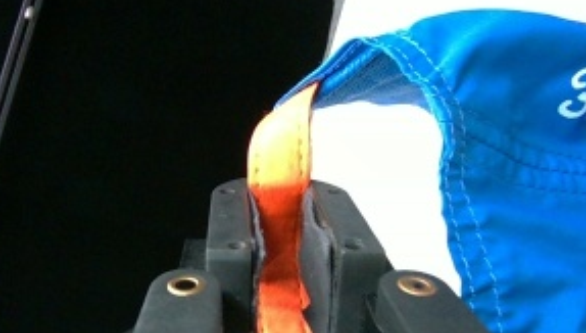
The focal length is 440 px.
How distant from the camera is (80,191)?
1.03 m

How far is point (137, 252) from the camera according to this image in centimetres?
114.3

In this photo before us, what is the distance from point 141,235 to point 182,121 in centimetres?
33.0

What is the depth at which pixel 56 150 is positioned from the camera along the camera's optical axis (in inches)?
38.94

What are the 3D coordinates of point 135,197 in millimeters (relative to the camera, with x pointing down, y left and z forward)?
(81, 416, 1128)

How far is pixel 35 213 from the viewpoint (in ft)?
3.19

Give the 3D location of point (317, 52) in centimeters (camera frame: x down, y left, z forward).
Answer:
(-36.8, -7.3, 147.7)

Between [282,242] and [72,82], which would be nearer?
[282,242]

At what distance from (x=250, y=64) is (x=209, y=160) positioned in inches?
12.19

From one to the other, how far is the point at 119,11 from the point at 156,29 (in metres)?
0.10

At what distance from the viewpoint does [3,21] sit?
2.933ft

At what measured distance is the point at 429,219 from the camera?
45.9 centimetres

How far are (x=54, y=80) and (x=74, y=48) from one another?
0.302 ft

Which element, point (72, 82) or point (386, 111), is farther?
point (72, 82)

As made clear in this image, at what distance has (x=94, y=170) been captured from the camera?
105.2cm

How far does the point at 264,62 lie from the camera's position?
1.35 meters

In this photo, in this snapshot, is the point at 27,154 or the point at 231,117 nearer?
the point at 27,154
